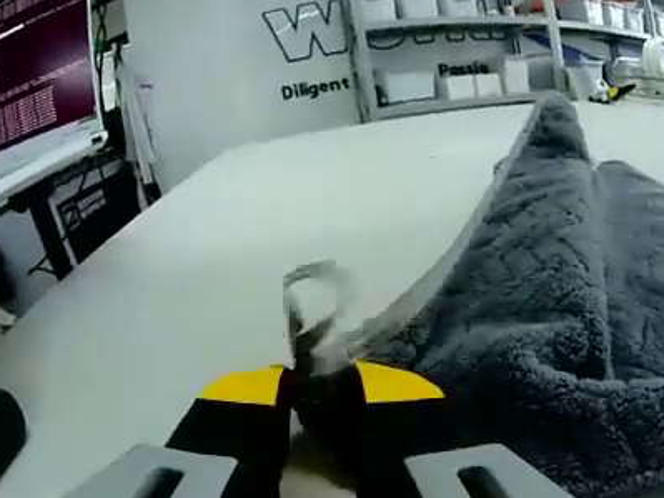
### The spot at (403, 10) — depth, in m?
Around 1.98m.

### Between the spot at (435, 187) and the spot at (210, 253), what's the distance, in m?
Around 0.25m.

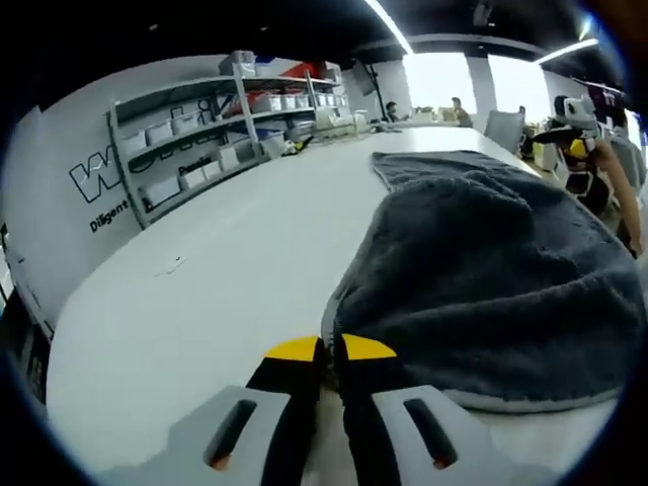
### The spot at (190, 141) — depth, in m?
Around 2.04m.

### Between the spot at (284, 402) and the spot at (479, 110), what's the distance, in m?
Around 6.78m.

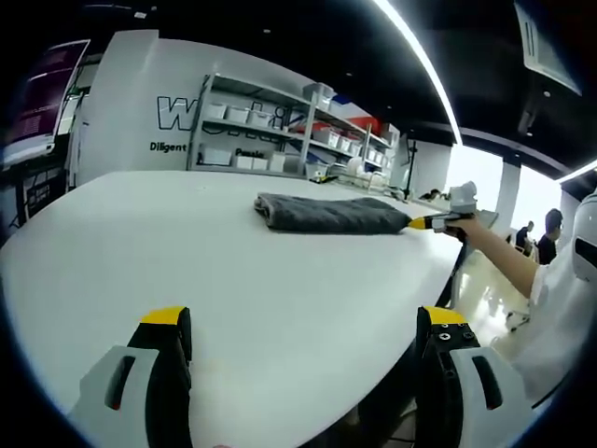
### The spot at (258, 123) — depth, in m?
Around 2.35m.

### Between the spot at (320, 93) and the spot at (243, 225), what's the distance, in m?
Around 3.08m.

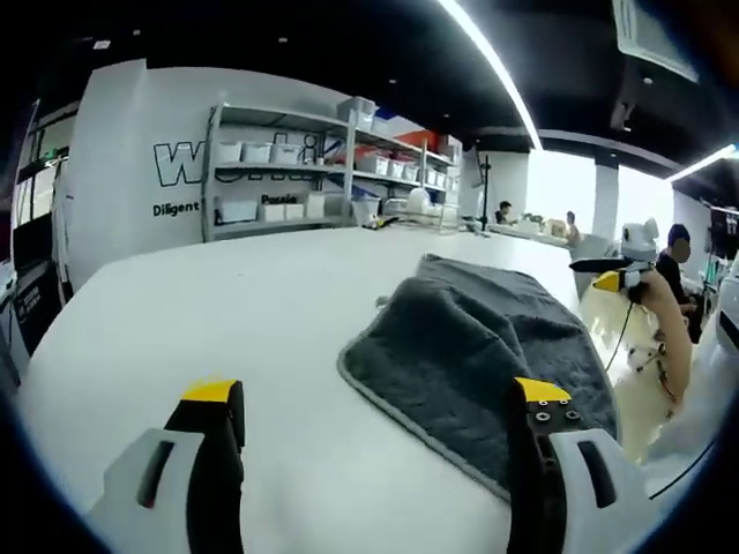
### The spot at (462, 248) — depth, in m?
Around 0.96m.

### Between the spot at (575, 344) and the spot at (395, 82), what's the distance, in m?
Around 3.79m.

